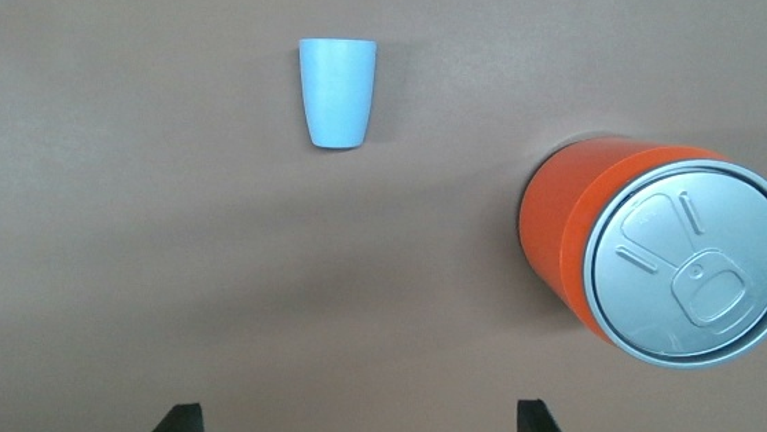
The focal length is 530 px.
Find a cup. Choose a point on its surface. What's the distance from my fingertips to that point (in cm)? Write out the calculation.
Where the fingertips would meet: at (361, 409), depth: about 16.4 cm
Cup: at (337, 90), depth: about 52.4 cm
Forward = object depth - fingertip depth = 52.4 - 16.4 = 36.0 cm
Right of the fingertips: about -4.7 cm
Down from the fingertips: about -18.3 cm
Straight-line distance = sqrt(forward^2 + right^2 + down^2) = sqrt(36.0^2 + (-4.7)^2 + (-18.3)^2) = 40.7 cm
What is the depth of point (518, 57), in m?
0.57
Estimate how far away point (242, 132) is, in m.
0.59
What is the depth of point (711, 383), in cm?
63.1
